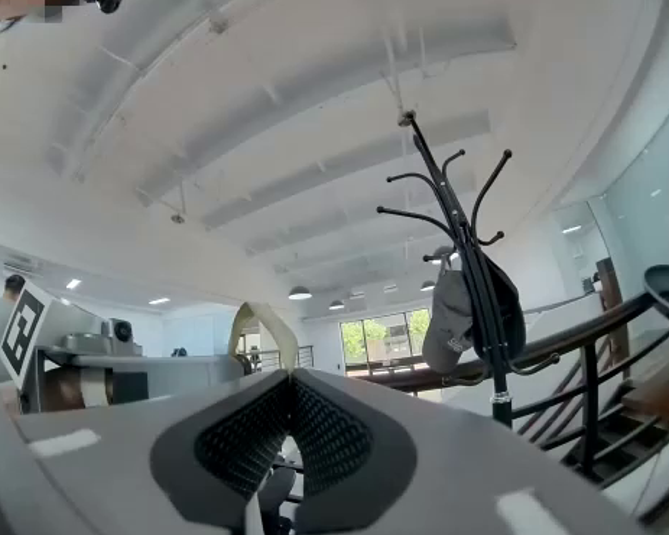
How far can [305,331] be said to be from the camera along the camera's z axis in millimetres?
6090

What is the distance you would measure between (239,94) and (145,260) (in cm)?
289.5

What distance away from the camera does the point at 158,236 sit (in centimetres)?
294.3

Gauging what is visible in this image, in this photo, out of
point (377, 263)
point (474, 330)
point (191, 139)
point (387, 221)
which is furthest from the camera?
point (377, 263)

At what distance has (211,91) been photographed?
164.7 cm

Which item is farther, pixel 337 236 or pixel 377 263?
pixel 377 263

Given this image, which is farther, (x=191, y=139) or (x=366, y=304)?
(x=366, y=304)

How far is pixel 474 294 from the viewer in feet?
1.661

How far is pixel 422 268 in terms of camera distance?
5960 millimetres

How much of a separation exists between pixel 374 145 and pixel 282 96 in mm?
1507

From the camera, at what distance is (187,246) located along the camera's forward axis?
345.8 cm

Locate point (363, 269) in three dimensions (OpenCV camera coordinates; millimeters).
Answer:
(758, 57, 5776)

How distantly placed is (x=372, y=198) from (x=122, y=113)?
12.763ft

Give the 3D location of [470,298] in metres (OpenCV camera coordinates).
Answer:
(0.341, 0.076, 0.519)

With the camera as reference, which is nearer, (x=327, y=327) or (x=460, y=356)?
(x=460, y=356)

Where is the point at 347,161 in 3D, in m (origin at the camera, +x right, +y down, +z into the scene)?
(0.232, -1.611, 3.174)

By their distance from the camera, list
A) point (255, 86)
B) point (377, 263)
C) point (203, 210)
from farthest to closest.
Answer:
point (377, 263) > point (203, 210) > point (255, 86)

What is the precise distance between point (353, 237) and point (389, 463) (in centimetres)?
484.3

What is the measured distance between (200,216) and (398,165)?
3.516 m

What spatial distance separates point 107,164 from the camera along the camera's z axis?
69.24 inches

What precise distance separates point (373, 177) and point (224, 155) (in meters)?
2.331

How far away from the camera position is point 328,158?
3.040 metres

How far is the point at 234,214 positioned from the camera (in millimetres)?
3542
